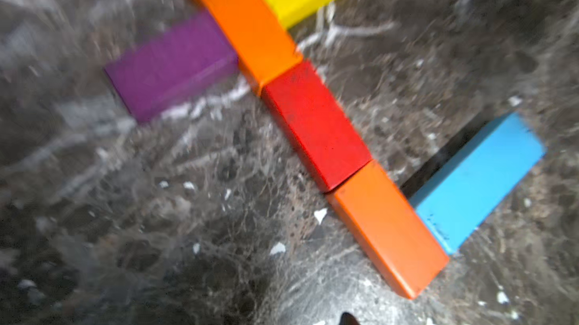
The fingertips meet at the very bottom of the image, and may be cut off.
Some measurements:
In gripper coordinates, how is the red block at column 329, row 145 offset from the fingertips (inches)? Answer: right 1.2 inches, up 1.5 inches, forward 2.6 inches
Tell me the horizontal and vertical moves to align the end effector with the blue block at column 453, row 203. [inches] Answer: right 3.8 inches, up 0.4 inches
Lateral shift needed to align the end effector with the bottom orange block at column 401, row 246 (inches)? Answer: right 2.5 inches
How far to go forward till I'm level with the bottom orange block at column 401, row 246 (inches)? Answer: 1.6 inches
Distance from the jaw tips to the blue block at column 453, row 203 along the approach axis (inches)? Answer: 2.2 inches
